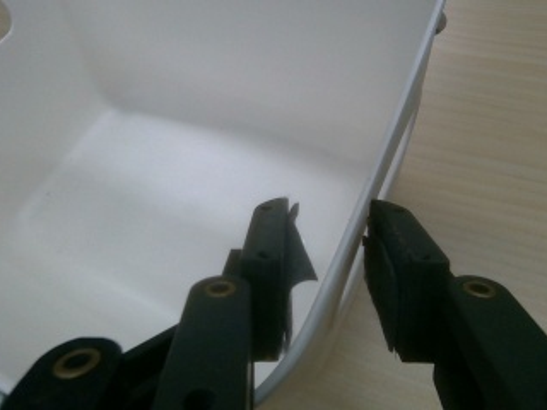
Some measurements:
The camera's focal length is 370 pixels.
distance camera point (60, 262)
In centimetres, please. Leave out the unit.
25.4
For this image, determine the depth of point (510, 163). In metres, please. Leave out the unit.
0.241
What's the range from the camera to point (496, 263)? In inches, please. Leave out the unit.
8.4
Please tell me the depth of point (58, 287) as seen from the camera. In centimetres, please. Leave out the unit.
24.2
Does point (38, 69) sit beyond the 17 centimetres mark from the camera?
Yes
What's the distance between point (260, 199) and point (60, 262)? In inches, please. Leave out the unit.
5.5
